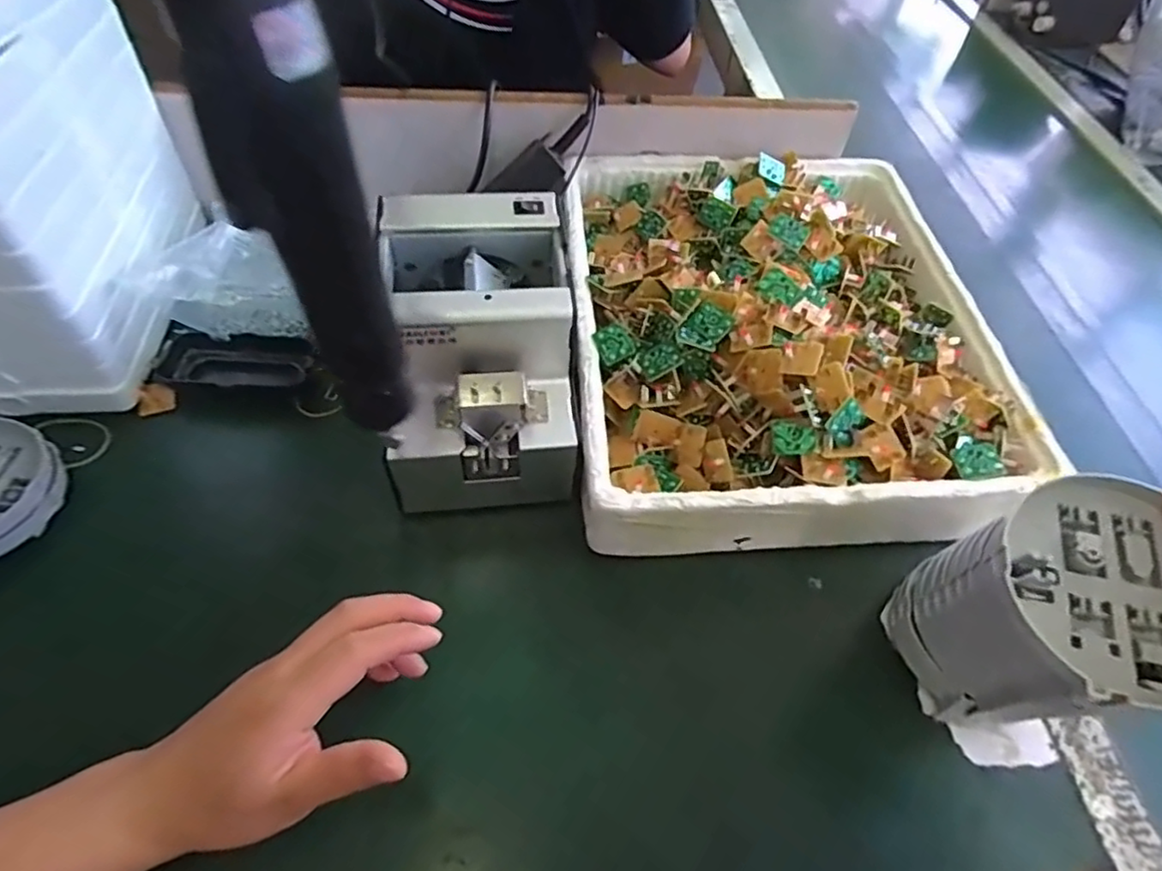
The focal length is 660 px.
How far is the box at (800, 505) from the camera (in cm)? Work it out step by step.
Opposite edges: (581, 467), (1073, 467)
Physical size ~ 39.9 cm
Size in the image = 1073 - 581 = 492 px
Distance = focal length * physical size / size in the image = 660 * 39.9 / 492 = 53.5 cm
